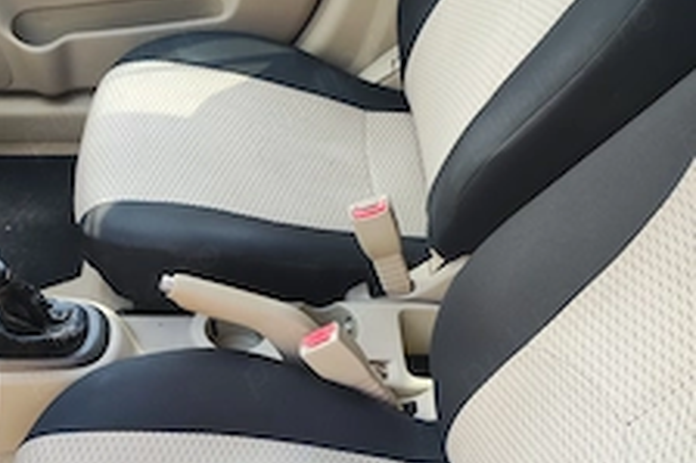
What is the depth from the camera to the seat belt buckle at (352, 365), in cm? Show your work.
Edge pixels: (318, 327), (396, 405)
Real span across the line of sight ≈ 12.6 cm
Span in the image = √((396 − 318)² + (405 − 327)²) = 110 px
Focal length ≈ 900 px
Depth = focal length × real span / span in the image = 900 × 12.6 / 110 = 103.1 cm
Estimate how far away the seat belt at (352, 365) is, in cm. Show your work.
Edge pixels: (329, 322), (395, 405)
Real span across the line of sight ≈ 12.2 cm
Span in the image = √((395 − 329)² + (405 − 322)²) = 106 px
Depth = focal length × real span / span in the image = 900 × 12.2 / 106 = 103.6 cm
